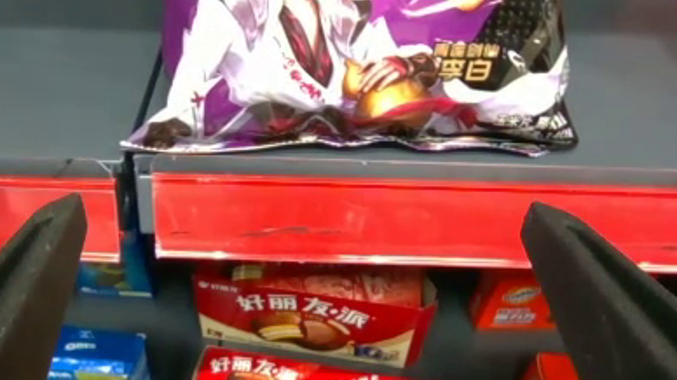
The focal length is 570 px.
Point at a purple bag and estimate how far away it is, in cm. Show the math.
Location: (362, 33)
Endpoints: (164, 37), (562, 37)
Size in the image = 562 - 164 = 398 px
Actual size ~ 15.5 cm
Depth = focal length * actual size / size in the image = 570 * 15.5 / 398 = 22.2 cm
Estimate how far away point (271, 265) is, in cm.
55.3
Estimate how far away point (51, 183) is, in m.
0.247
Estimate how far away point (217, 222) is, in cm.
24.8
